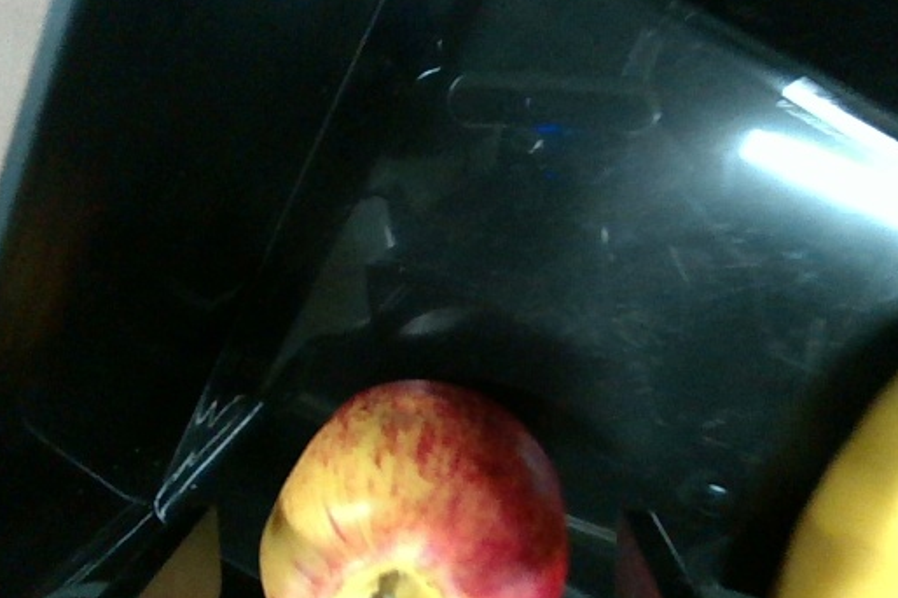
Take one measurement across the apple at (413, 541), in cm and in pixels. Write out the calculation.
True size ≈ 6.9 cm
Edge pixels: (262, 541), (566, 541)
Apparent size = 566 - 262 = 304 px
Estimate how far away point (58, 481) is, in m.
0.154
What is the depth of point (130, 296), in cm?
13.9
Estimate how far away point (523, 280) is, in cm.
18.9
